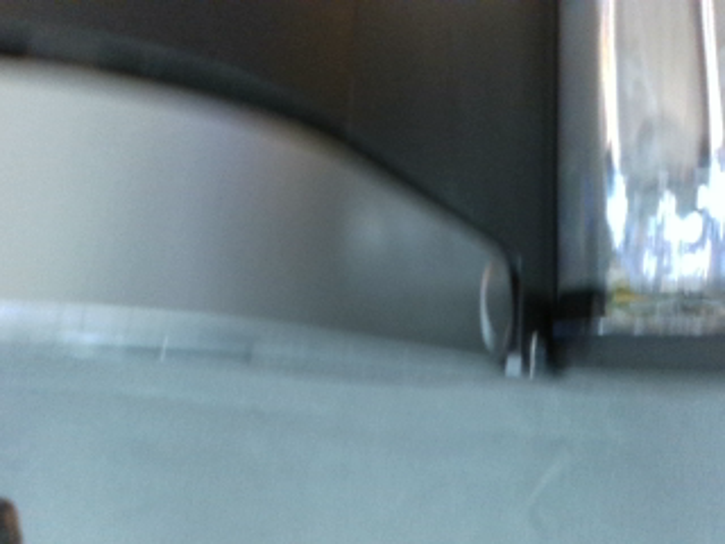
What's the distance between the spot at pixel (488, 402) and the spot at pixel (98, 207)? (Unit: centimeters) about 37.0 centimeters
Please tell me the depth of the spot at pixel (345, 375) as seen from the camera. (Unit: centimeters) about 48.3 centimeters
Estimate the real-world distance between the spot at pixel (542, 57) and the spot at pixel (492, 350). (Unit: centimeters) about 10.3 centimeters
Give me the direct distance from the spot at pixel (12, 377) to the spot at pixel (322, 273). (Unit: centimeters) about 62.6 centimeters
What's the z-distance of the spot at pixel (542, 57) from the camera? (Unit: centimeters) about 22.2 centimeters
